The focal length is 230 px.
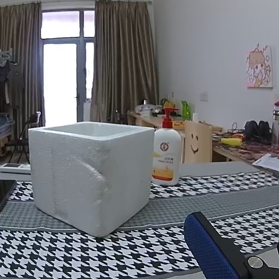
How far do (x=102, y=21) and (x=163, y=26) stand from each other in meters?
1.06

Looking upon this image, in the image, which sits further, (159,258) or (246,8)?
(246,8)

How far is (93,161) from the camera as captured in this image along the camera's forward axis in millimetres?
314

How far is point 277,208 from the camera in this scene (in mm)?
455

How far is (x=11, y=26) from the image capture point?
3.19 meters

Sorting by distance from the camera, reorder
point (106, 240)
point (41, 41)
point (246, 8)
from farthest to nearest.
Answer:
point (41, 41) > point (246, 8) > point (106, 240)

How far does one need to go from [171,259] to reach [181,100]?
9.298ft

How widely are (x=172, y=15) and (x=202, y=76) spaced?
1316mm

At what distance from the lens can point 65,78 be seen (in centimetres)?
377.4

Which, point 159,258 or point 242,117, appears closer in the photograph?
point 159,258

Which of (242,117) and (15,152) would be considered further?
(15,152)

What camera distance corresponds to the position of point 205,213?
0.44 metres

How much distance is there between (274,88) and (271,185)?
3.433 ft

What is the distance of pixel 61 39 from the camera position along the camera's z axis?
3636mm

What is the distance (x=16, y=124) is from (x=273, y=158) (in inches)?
147.07

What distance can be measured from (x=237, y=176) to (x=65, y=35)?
3933mm

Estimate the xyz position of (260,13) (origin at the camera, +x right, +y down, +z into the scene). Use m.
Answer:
(0.957, -0.916, 1.338)

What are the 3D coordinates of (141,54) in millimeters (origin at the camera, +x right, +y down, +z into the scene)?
(85, -1473, 3816)

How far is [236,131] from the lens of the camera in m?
1.57

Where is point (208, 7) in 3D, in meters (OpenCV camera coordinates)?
(0.795, -1.361, 2.031)

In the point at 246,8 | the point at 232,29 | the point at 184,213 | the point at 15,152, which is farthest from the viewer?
the point at 15,152

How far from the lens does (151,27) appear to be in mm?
3823

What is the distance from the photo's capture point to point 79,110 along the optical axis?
3.90 m
